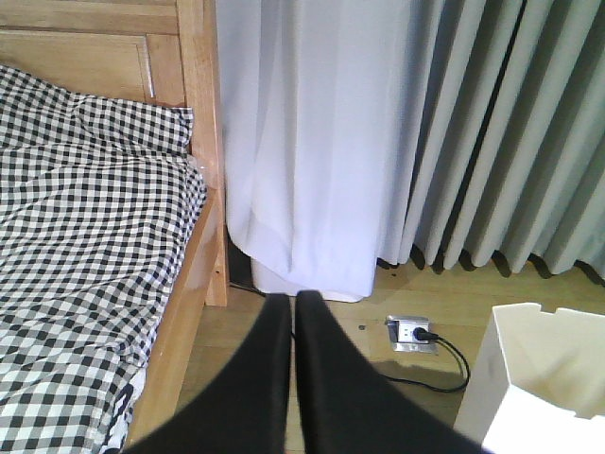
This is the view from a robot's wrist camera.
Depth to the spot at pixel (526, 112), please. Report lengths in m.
1.220
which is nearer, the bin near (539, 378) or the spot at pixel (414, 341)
bin near (539, 378)
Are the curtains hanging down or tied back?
Hanging down
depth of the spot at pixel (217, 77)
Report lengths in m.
1.020
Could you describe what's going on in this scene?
This is a room with a wooden bed on the left, covered in black and white checked fabric, beside long white and grey curtains. A power adapter or socket block with a black cable lies on the floor, and a cream-coloured open container sits at the lower right. A dark gripper reaches in from the bottom edge.
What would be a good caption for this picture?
A dark gripper reaches over the floor between a wooden bed and a pale open container.
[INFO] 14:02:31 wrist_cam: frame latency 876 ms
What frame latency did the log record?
876 ms
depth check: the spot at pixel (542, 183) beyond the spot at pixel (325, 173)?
Yes
